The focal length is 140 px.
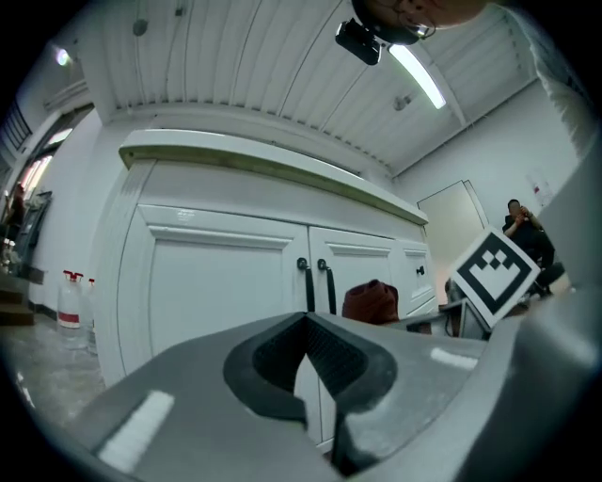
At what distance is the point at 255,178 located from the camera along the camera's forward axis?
0.795 ft

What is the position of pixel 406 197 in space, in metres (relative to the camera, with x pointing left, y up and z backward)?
(-2.225, 0.948, -2.549)

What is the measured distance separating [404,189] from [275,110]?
293.8cm

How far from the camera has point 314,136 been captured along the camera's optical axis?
1.951 metres

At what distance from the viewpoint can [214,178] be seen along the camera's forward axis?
207 mm

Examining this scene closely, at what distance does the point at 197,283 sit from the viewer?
0.160 metres

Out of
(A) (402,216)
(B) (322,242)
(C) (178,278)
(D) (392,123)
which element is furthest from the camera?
(D) (392,123)

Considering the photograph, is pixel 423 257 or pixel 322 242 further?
pixel 423 257

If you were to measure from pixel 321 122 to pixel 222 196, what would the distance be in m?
2.525

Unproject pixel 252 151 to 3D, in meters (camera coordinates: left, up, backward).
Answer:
(0.087, 0.160, -0.218)

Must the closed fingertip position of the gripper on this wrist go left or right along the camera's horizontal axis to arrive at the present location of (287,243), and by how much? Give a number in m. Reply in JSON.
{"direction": "left", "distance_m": 0.033}

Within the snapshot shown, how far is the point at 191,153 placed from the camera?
180 mm

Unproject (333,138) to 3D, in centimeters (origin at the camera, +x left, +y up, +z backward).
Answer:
(-54.8, 180.6, -214.1)

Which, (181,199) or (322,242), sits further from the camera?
(322,242)

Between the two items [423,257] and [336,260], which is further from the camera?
[423,257]

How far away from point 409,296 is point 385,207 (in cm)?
28.0

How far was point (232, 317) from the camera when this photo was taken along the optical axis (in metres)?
0.168

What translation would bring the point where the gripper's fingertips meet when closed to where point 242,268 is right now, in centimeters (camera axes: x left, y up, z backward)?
(9.5, 1.4, -8.5)

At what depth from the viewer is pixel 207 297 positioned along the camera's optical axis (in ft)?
0.528

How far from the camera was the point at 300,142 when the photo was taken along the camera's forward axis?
2.006 m

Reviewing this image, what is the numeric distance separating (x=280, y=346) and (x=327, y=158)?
108.58 inches

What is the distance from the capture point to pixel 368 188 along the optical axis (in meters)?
0.342

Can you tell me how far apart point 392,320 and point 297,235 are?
7.53 inches

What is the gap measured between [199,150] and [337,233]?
0.977ft

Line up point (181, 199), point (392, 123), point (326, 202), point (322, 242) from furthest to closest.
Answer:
1. point (392, 123)
2. point (326, 202)
3. point (322, 242)
4. point (181, 199)

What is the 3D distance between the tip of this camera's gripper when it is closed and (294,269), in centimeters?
11.9

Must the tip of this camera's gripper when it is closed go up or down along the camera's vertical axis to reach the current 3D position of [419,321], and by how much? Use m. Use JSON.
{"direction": "down", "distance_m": 0.022}
